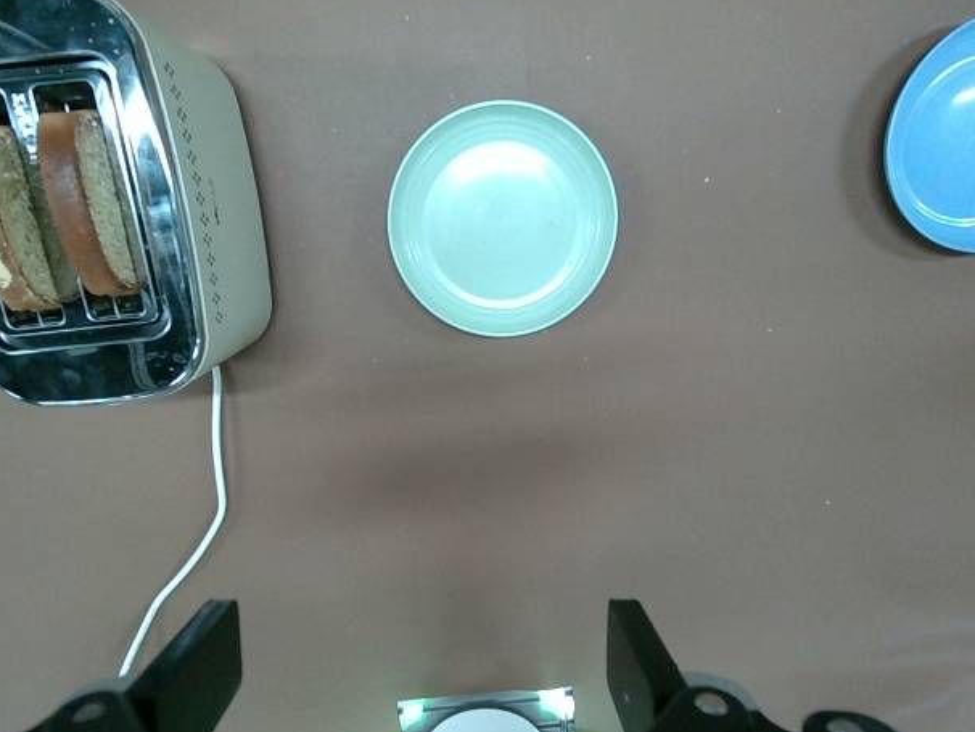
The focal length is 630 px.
Measured from the fingertips, the toaster is 39.2 cm away.
Getting the fingertips onto the slice at (76, 164) requires moving 20.2 cm to the left, 16.2 cm up and 18.7 cm forward.
The gap from the gripper tips to the plate at (504, 200) is around 44.4 cm.
